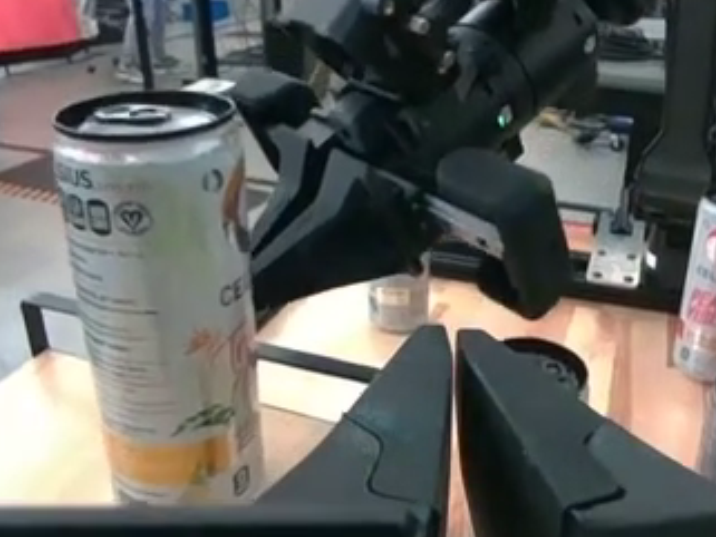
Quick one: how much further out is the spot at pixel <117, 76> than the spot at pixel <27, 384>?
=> The additional distance from the camera to the spot at pixel <117, 76>, beyond the spot at pixel <27, 384>, is 4.65 m.
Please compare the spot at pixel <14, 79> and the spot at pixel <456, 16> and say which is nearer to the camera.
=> Of the two, the spot at pixel <14, 79> and the spot at pixel <456, 16>, the one nearest the camera is the spot at pixel <456, 16>.
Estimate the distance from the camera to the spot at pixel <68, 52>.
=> The distance between the lens and the spot at pixel <68, 52> is 5.22 m.
